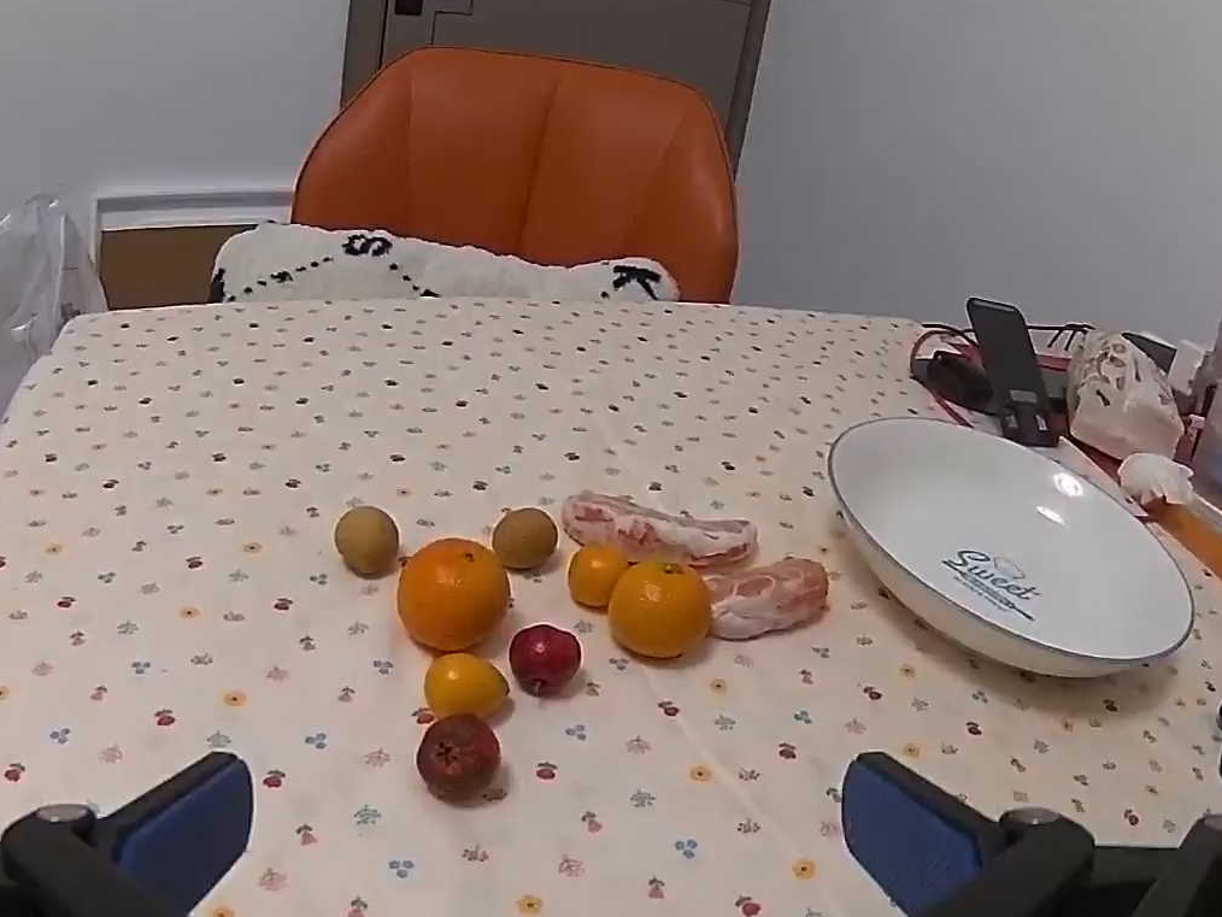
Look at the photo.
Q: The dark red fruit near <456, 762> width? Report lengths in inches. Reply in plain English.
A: About 1.0 inches across.
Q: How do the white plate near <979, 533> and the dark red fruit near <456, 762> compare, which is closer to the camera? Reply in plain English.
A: The closer one is the dark red fruit.
